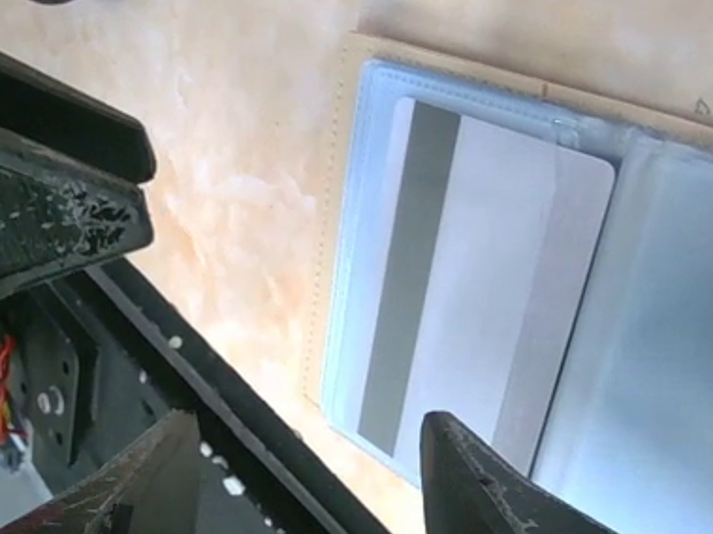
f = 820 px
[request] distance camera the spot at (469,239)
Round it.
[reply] Roughly 0.18 meters from the viewpoint.
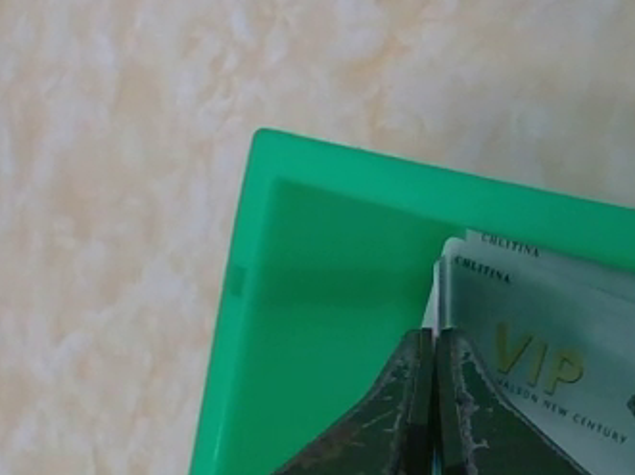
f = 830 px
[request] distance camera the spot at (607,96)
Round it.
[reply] Roughly 0.22 meters from the viewpoint.
